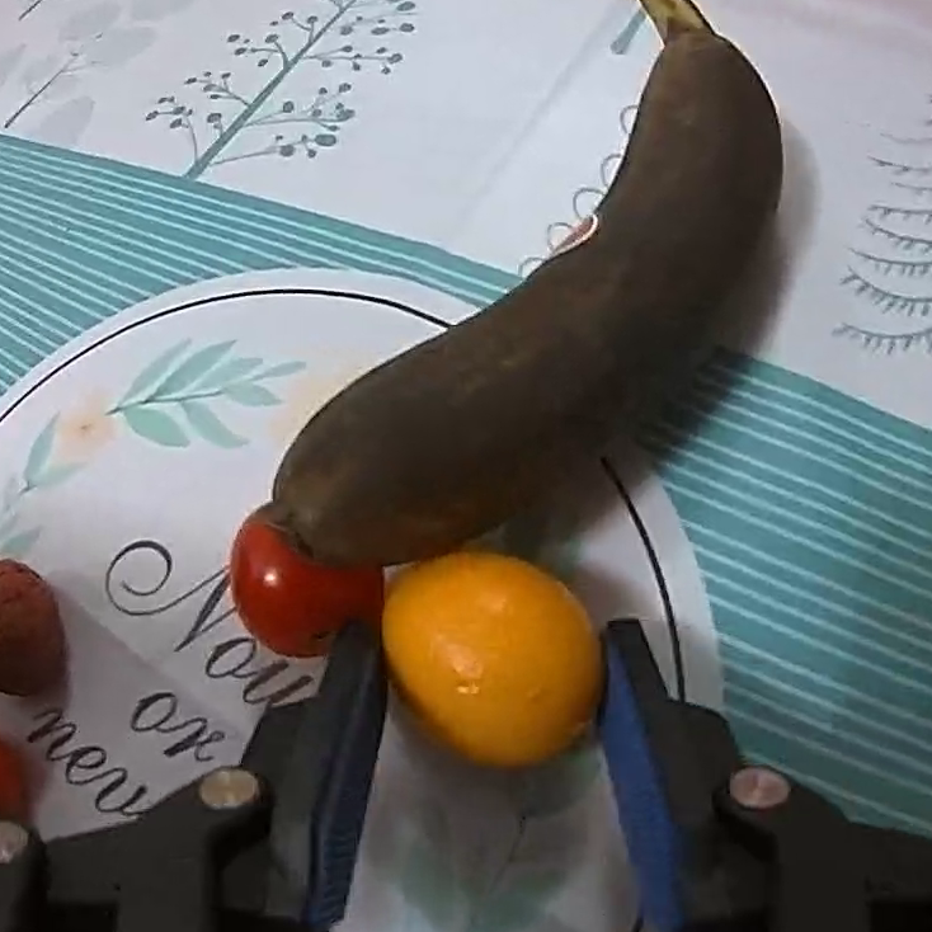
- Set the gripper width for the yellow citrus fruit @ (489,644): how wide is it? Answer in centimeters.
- Around 3.0 centimeters
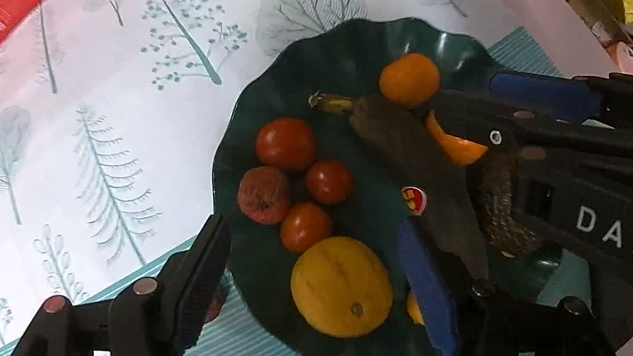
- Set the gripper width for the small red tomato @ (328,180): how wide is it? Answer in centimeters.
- Around 2.7 centimeters
